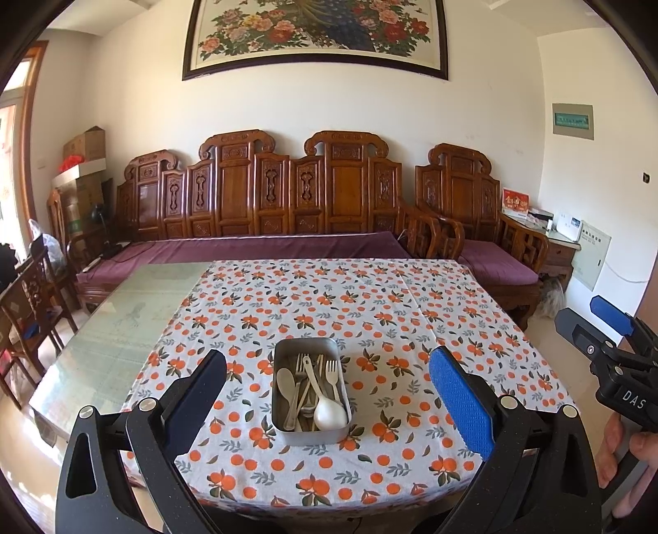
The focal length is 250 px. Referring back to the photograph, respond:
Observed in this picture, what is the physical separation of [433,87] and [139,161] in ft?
7.069

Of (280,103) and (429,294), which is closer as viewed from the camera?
(429,294)

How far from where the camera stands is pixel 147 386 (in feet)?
1.315

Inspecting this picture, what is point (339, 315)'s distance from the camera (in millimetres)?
656

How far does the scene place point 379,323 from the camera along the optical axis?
2.064 feet

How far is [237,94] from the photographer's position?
1.241 metres

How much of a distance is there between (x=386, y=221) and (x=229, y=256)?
0.971 m

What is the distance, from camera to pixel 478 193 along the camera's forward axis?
4.923 ft

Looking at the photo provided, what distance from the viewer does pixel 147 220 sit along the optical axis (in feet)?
4.846

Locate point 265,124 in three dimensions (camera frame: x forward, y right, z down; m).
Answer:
(1.358, -0.405, -0.987)

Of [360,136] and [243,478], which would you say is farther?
[360,136]

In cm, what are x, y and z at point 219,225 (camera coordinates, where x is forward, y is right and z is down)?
(151.5, -70.9, -35.0)

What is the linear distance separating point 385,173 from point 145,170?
1704 millimetres

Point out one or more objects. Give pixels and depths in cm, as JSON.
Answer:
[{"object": "orange-spotted cloth", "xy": [370, 312], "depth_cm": 66.7}, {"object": "metal tin", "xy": [284, 415], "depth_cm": 39.1}, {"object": "table", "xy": [136, 329], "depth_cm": 55.2}]

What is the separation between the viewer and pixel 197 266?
0.891 m

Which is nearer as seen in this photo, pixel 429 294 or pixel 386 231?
pixel 429 294

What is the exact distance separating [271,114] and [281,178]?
1.472ft

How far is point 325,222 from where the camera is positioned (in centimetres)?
153.8
